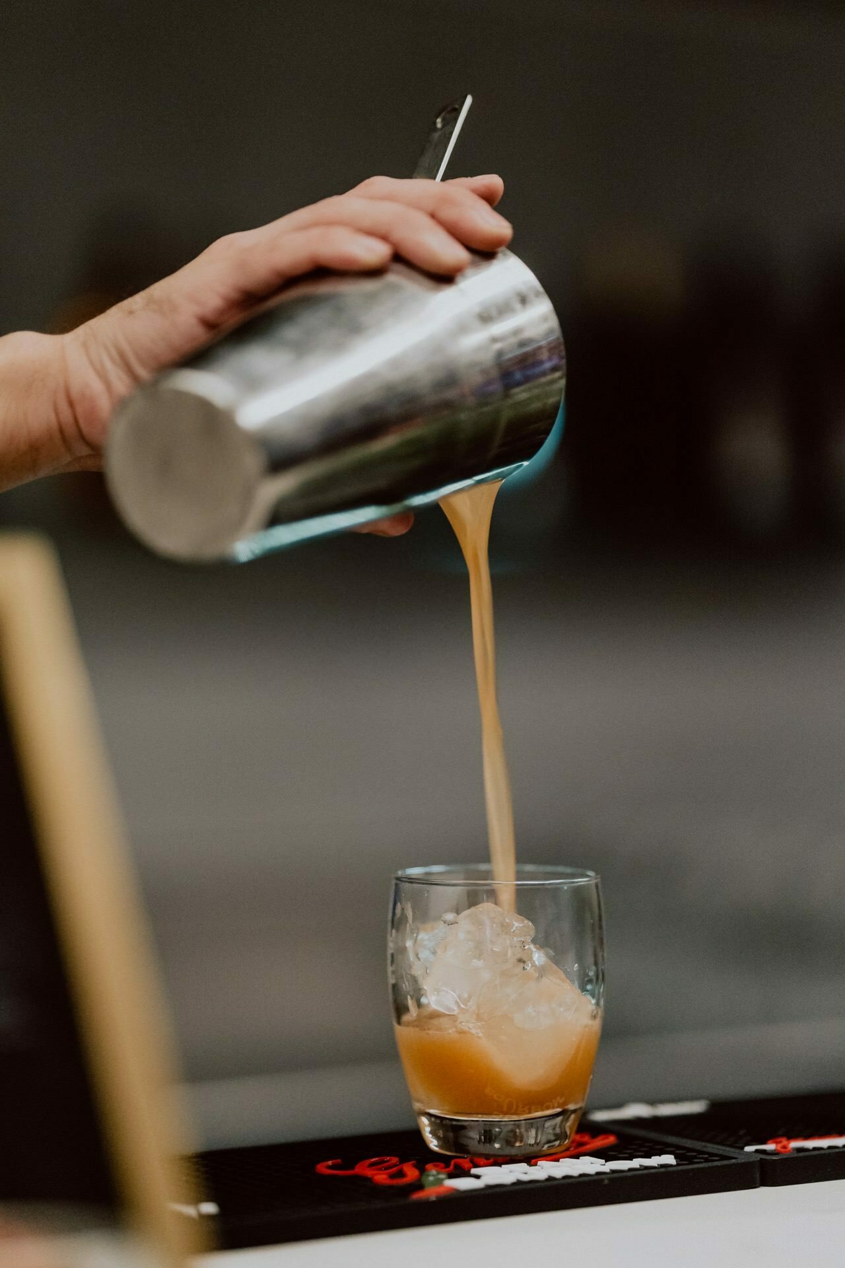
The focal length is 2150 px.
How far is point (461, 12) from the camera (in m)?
1.130
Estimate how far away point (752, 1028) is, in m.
1.184
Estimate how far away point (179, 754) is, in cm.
110.7
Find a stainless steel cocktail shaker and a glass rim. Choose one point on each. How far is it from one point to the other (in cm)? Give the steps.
Stainless steel cocktail shaker: at (341, 405), depth ≈ 64.4 cm
Glass rim: at (486, 881), depth ≈ 88.5 cm
Difference in the image plane ≈ 17.8 cm
Depth difference = 88.5 − 64.4 = 24.1 cm
Total distance = √(difference in the image plane² + depth difference²) = √(17.8² + 24.1²) = 30.0 cm
